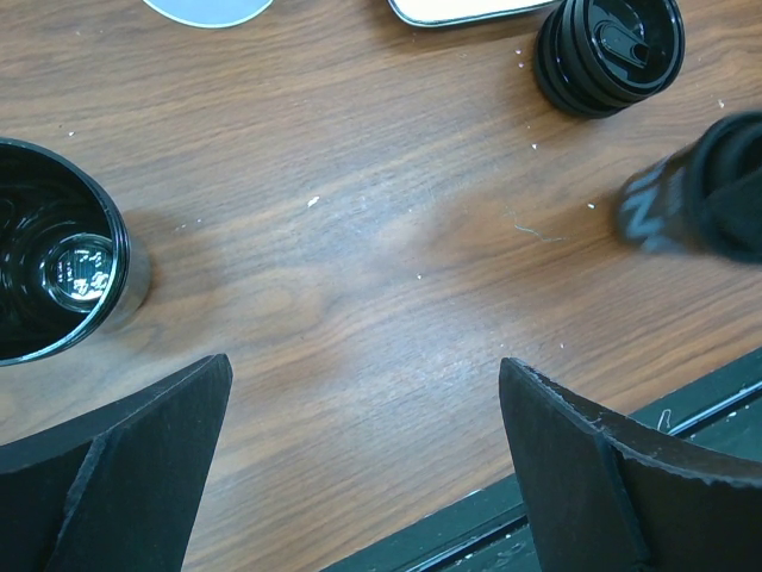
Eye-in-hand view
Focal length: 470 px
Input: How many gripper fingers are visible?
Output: Two fingers
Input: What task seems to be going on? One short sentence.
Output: A gripper seems to be about to handle cups and a lid on a table.
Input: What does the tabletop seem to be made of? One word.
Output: Wood
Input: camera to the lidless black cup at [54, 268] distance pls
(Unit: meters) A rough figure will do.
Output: About 0.26 metres.
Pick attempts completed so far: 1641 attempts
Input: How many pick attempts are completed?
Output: 1641 attempts
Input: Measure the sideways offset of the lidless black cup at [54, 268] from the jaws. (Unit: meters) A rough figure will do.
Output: Something like 0.18 metres left.
